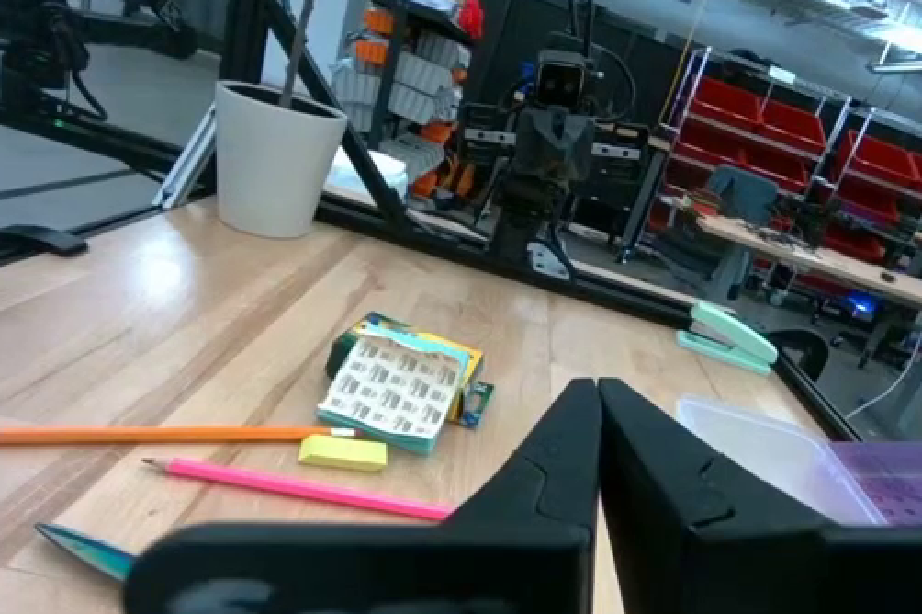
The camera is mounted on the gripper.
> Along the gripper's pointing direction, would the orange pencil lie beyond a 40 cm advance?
no
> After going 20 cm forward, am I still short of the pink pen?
no
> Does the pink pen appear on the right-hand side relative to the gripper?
no
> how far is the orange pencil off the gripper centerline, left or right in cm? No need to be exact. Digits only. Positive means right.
-26
